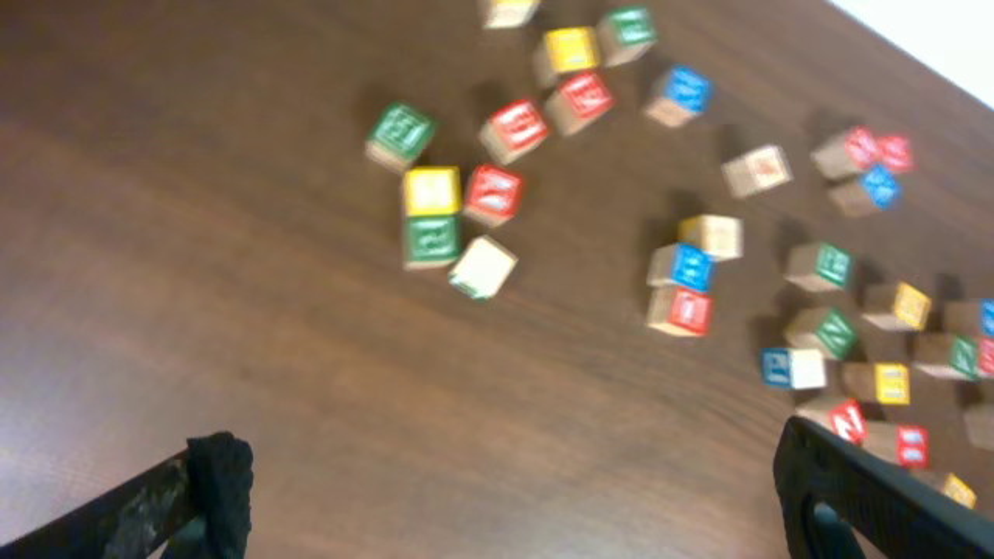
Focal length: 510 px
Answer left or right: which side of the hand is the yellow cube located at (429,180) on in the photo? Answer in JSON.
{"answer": "left"}
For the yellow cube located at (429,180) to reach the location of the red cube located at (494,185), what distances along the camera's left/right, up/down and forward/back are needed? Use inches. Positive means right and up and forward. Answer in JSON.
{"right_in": 1.7, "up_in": 0.0, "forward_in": 0.4}
